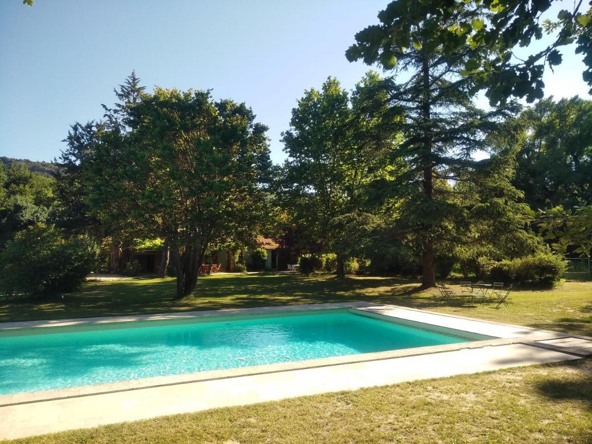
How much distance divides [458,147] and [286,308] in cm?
1272

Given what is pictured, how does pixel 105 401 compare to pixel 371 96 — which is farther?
pixel 371 96

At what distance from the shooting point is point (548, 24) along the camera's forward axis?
15.9 feet

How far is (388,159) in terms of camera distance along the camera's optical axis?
20.9m

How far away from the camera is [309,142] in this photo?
85.7ft

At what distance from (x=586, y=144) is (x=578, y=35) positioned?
41143 millimetres

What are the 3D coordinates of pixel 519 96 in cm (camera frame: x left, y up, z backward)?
(-216, 121, -374)

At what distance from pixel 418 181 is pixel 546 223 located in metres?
16.5

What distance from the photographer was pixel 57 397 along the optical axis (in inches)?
212

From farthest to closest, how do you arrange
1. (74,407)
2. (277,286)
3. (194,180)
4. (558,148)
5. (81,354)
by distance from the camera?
(558,148) → (277,286) → (194,180) → (81,354) → (74,407)

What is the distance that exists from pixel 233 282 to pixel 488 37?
83.8ft

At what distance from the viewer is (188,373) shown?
6570 millimetres

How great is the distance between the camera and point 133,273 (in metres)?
36.2

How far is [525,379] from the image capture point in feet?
19.5

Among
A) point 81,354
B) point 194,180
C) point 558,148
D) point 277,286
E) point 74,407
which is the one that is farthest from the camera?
point 558,148

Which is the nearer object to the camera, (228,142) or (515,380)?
(515,380)

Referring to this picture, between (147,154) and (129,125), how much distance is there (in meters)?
3.04

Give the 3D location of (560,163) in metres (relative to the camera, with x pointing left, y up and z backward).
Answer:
(-23.90, 5.29, -34.94)

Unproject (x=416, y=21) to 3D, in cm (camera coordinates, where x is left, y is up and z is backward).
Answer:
(-109, 181, -350)

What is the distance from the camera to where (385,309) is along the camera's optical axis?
14.8 m

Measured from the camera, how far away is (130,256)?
39500 millimetres

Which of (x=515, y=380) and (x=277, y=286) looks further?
(x=277, y=286)

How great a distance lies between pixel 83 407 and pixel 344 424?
11.1 ft
